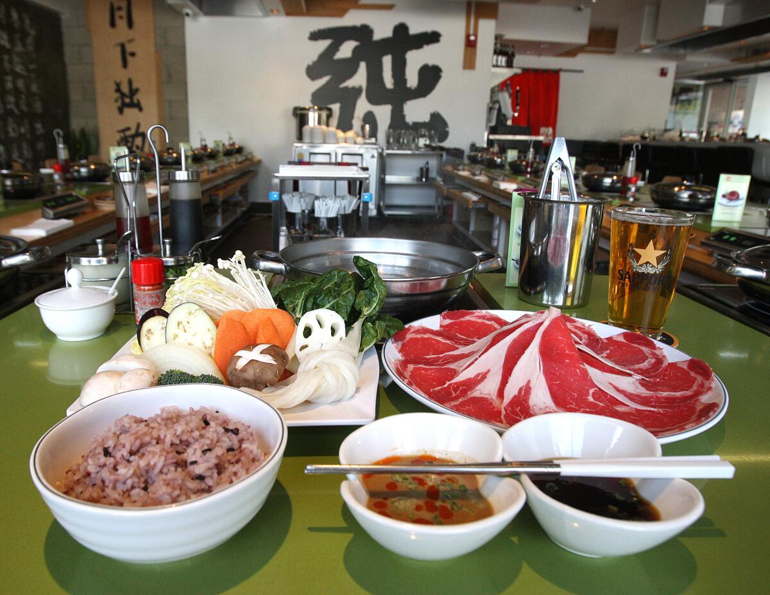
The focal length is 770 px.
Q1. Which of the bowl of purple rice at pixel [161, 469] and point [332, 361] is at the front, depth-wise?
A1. The bowl of purple rice at pixel [161, 469] sits closer.

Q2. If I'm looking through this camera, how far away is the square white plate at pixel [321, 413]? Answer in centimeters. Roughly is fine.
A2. Close to 49 cm.

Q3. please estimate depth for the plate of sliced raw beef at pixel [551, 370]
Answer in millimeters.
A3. Roughly 534 mm from the viewpoint.

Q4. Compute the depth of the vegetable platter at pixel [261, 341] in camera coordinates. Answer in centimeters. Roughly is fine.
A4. It's 55 cm away.

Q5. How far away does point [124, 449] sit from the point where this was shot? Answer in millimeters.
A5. It's 403 mm away.

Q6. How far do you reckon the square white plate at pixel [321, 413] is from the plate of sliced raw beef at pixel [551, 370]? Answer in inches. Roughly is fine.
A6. 7 in or so.

